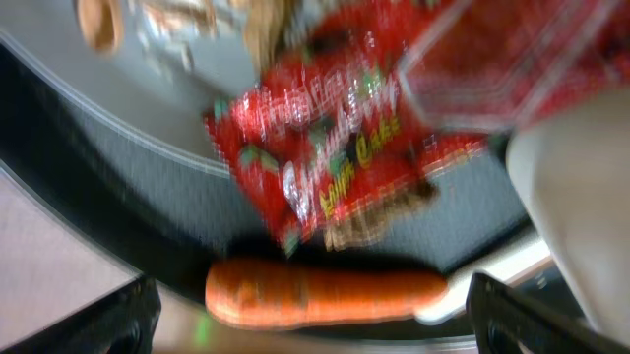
In camera coordinates, point (95, 144) has a depth of 0.131 m.
Measured in 3D, the distance from point (356, 61) to point (531, 88) is 0.049 m.
Seen from the camera, of point (222, 328) and point (356, 61) the further one is point (222, 328).
Point (230, 59) appears at a camera distance of 0.109 m.
Measured from the camera, point (531, 88) is 0.087 m away.
The distance from the camera to point (51, 246) is 0.172 m.
